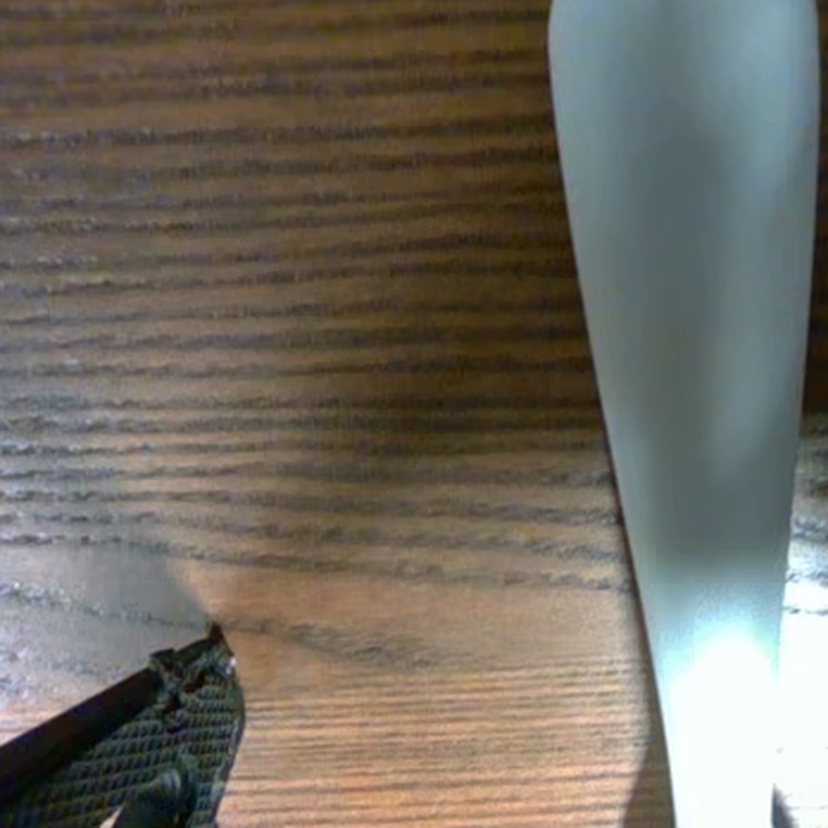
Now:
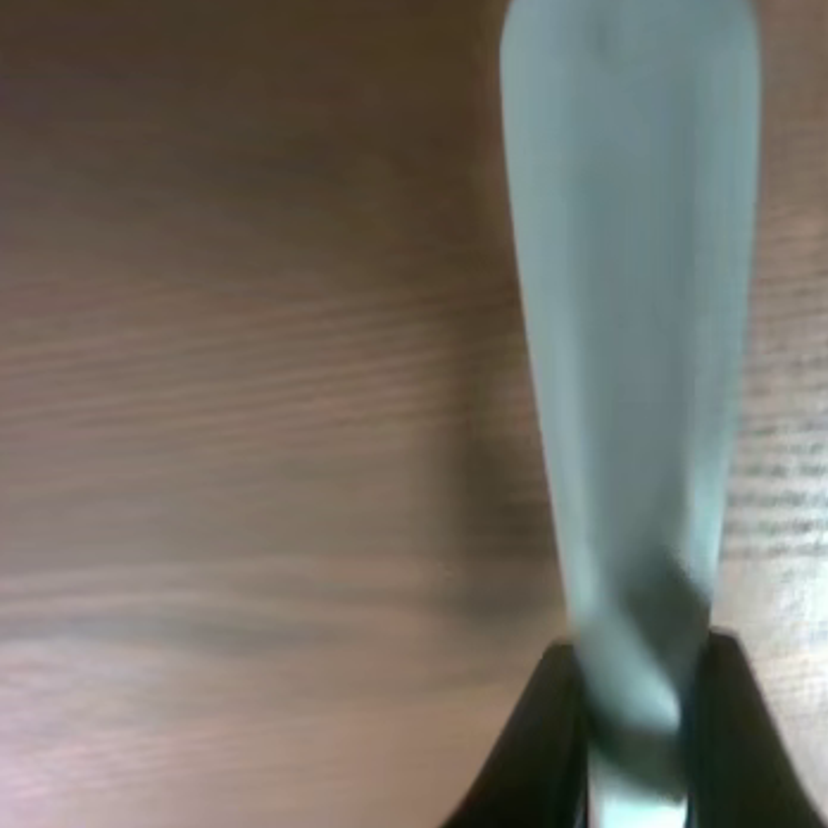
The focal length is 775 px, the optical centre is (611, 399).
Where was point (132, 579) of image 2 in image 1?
out of view
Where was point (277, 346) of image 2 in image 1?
[38, 196]
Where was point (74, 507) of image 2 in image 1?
out of view
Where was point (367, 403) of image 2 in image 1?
[203, 317]
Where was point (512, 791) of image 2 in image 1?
on the gripper
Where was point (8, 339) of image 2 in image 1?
out of view
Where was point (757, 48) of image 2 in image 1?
out of view
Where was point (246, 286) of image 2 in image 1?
out of view
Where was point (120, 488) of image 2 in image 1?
out of view
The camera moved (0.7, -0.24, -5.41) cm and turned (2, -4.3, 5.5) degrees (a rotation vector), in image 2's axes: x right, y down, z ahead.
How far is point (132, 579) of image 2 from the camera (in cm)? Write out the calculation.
Same point in image 1: out of view, so can't triangulate
Estimated depth ≈ 14.7 cm
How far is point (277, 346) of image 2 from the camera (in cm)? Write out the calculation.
Same point in image 1: (38, 196)
Lens distortion: too large to triangulate
Estimated depth ≈ 13.0 cm
